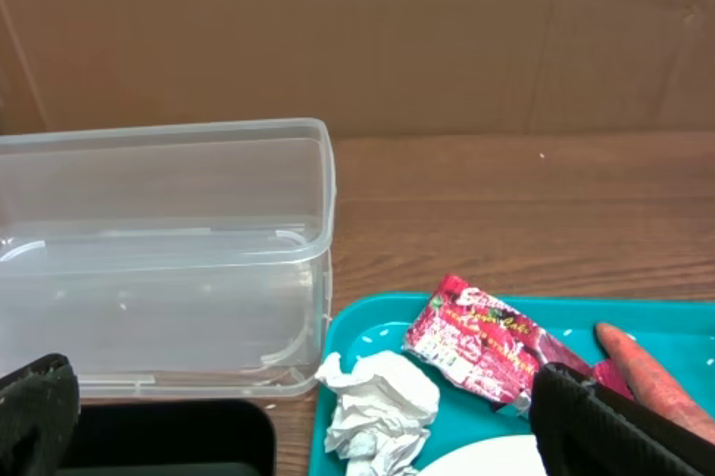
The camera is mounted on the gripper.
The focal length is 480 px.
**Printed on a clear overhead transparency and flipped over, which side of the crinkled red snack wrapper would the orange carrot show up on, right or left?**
Left.

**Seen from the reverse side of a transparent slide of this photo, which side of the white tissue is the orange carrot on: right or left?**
Left.

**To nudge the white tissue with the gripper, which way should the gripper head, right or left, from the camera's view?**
Right.

